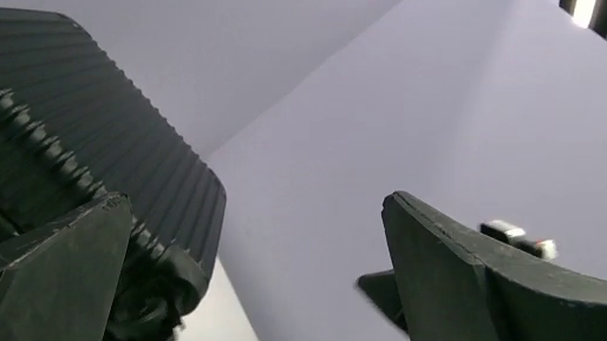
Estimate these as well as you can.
Query: Looking at this frame, how far are the fingertips from the luggage seen at (20, 125)?
Result: 340 mm.
